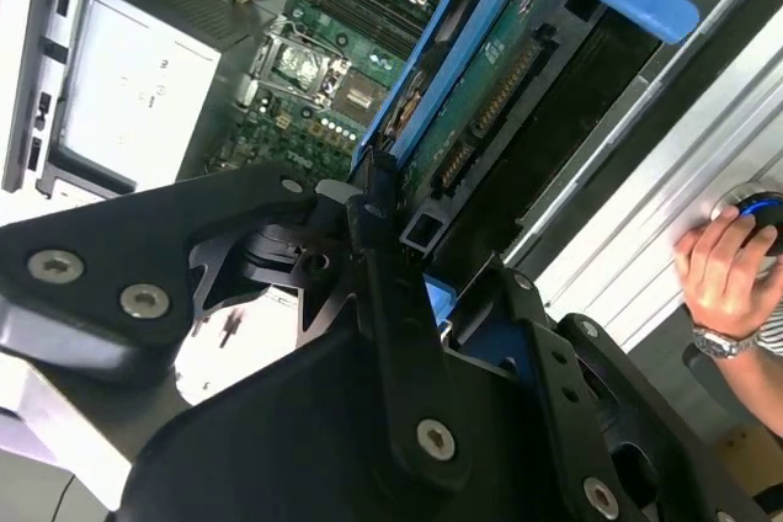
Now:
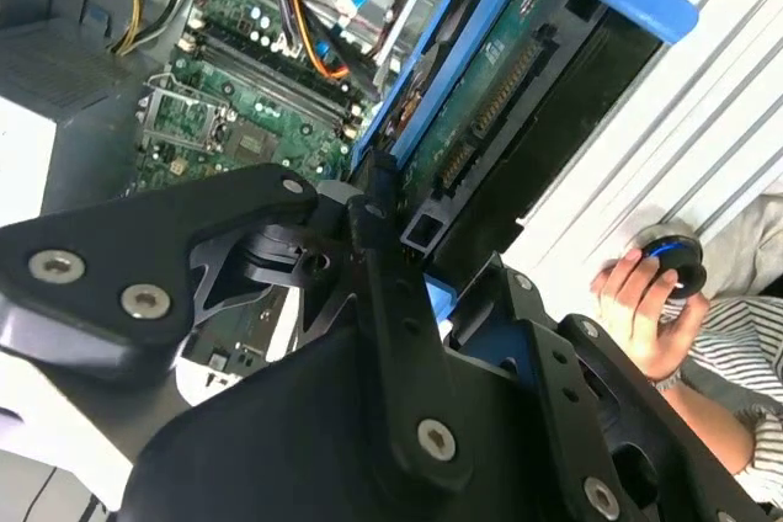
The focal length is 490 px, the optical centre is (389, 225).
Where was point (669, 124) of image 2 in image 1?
[771, 80]
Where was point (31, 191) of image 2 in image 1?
[181, 127]
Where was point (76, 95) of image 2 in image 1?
[223, 32]
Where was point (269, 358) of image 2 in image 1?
hidden
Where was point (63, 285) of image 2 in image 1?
on the gripper
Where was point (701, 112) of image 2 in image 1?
out of view
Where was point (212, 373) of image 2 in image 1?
hidden
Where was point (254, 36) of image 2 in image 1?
out of view
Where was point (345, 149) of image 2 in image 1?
hidden
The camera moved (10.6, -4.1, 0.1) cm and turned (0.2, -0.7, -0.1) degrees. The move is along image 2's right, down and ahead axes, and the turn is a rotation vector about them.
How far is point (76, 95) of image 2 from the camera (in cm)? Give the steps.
Same point in image 1: (223, 32)
Lens distortion: small
Corrected for the turn = (223, 32) rotated by (-0.2, 0.7, 0.1) degrees = (230, 34)
Parallax in x = 230 − 76 = 154 px
Pixels from centre = 230 − 389 = -159 px
Depth = (focal length × move right − pixels from centre × move ahead) ÷ parallax = (490 × 10.6 − (-159) × 0.1) ÷ 154 = (5194 − (-15.9)) ÷ 154 = 5209.9 ÷ 154 = 33.8 cm
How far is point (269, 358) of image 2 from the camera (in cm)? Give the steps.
Same point in image 1: hidden, so can't triangulate
Depth by eye ≈ 43.2 cm
